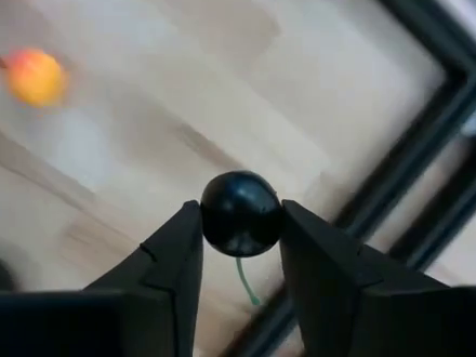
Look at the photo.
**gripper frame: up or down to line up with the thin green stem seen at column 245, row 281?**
Down

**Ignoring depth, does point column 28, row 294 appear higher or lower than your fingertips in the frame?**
Lower

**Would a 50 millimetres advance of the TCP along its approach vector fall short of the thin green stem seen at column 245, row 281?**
Yep

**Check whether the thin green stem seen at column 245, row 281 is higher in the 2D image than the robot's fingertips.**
Nope

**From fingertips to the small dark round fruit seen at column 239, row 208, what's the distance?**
12 millimetres

